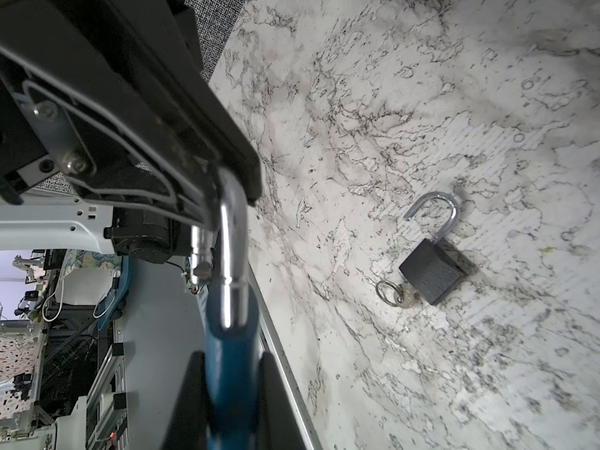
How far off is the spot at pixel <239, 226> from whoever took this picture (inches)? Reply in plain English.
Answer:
Its depth is about 2.8 in.
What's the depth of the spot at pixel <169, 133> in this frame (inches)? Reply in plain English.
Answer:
About 2.7 in.
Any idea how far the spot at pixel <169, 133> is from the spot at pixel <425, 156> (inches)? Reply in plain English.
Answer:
It comes to 8.7 in.
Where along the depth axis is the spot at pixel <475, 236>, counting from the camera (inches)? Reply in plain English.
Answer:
Depth: 8.8 in.
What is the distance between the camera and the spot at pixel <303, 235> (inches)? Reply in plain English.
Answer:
The spot at pixel <303, 235> sits about 12.9 in away.
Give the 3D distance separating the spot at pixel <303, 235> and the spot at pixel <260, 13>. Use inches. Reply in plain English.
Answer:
My estimate is 13.2 in.
